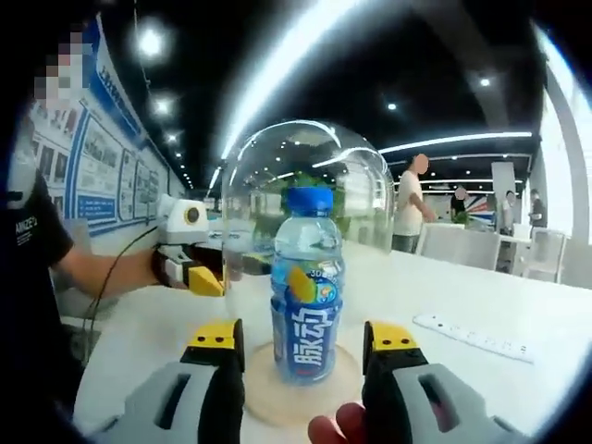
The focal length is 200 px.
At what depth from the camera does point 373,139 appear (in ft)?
11.723

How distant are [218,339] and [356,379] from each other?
0.613ft

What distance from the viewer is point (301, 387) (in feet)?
0.525

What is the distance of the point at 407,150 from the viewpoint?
3666mm

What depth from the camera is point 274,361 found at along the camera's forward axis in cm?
20.0

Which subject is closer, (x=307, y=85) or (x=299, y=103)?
(x=307, y=85)

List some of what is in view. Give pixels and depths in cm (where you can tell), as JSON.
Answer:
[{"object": "white table", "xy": [463, 296], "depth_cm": 37.5}, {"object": "white power strip", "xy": [472, 338]}, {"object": "clear glass dome cover", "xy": [305, 153]}, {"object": "Mizone bottle", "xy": [307, 301], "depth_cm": 15.0}]

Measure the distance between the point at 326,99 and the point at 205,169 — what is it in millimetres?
4189

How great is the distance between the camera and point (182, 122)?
9.431ft

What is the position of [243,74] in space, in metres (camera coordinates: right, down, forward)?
(-0.819, -2.077, 1.947)

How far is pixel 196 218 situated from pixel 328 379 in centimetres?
28.1

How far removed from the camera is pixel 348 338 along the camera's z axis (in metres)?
0.282

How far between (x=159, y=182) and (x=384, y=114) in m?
5.223

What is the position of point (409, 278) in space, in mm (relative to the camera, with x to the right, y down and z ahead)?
(346, 169, 563)

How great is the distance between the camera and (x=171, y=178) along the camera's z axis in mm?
4737

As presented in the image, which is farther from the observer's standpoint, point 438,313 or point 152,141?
point 152,141

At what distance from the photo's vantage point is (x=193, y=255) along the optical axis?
0.856ft

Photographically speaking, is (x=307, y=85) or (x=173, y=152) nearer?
(x=307, y=85)
